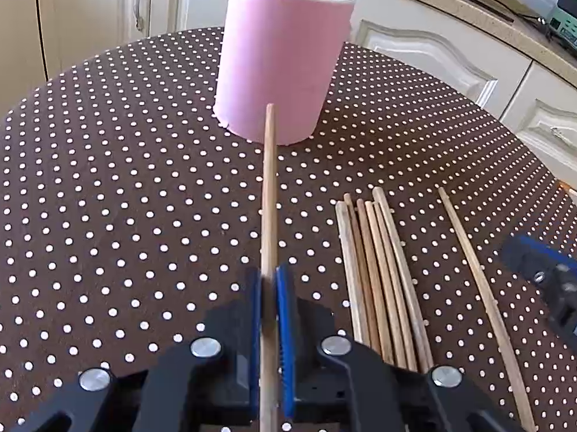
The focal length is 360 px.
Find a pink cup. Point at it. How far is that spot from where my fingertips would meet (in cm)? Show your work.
Where the fingertips would meet: pixel (264, 280), depth ≈ 13.1 cm
Pink cup: pixel (282, 39), depth ≈ 19.8 cm
Forward = object depth − fingertip depth = 19.8 − 13.1 = 6.7 cm
Right of the fingertips ≈ 1.1 cm
Down from the fingertips ≈ -12.2 cm
Straight-line distance = √(forward² + right² + down²) = √(6.7² + 1.1² + (-12.2)²) = 14.0 cm
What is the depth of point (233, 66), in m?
0.23
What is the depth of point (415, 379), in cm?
7.1
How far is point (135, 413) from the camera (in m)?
0.06
